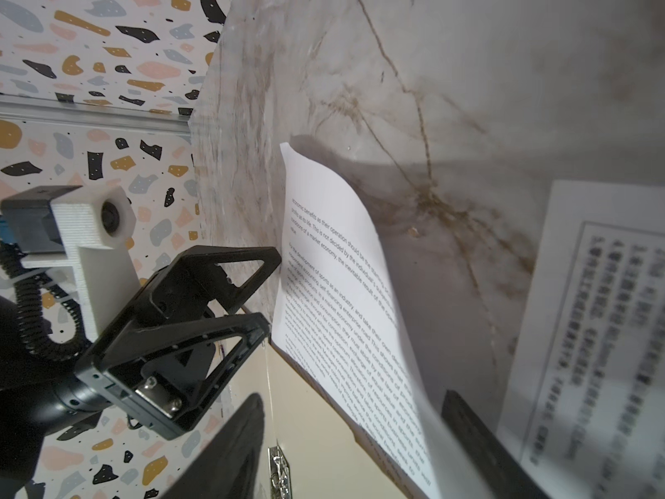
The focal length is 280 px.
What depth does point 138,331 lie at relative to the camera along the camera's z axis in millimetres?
166

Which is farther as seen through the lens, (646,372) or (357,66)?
(357,66)

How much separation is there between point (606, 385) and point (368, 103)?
126 millimetres

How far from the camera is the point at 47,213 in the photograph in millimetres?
159

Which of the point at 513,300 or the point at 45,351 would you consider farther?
the point at 45,351

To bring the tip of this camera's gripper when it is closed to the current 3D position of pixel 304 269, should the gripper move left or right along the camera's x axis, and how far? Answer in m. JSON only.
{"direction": "left", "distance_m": 0.026}

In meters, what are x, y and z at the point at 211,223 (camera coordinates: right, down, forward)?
(-0.216, -0.044, 0.525)

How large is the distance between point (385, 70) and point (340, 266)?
9.2 centimetres

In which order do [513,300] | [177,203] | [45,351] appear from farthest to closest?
[177,203] > [45,351] > [513,300]

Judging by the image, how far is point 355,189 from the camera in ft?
0.48

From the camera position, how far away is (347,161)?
14.9 centimetres

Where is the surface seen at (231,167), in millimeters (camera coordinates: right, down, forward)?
(-125, -96, 362)

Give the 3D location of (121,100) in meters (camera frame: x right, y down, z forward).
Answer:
(-0.402, -0.269, 0.568)

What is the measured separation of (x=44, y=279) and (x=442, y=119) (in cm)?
24.0

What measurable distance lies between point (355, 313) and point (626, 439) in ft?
0.35

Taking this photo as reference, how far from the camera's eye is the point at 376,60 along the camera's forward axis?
122 millimetres

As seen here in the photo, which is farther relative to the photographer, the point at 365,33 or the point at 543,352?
the point at 365,33

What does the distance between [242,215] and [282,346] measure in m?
0.16

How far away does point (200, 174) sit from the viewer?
57.3 centimetres

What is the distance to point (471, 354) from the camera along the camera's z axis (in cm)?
9.6

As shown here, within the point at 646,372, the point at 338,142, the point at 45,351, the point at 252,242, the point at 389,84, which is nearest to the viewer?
the point at 646,372

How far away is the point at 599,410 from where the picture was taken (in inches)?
2.62

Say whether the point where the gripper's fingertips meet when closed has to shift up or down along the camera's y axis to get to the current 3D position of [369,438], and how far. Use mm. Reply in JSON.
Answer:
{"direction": "down", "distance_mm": 46}

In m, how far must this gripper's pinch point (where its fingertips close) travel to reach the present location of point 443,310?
0.05

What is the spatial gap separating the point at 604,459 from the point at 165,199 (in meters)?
0.78

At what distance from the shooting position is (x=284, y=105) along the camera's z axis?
8.26 inches

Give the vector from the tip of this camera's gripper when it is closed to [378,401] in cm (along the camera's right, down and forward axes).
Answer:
(1.8, 2.3, 4.7)
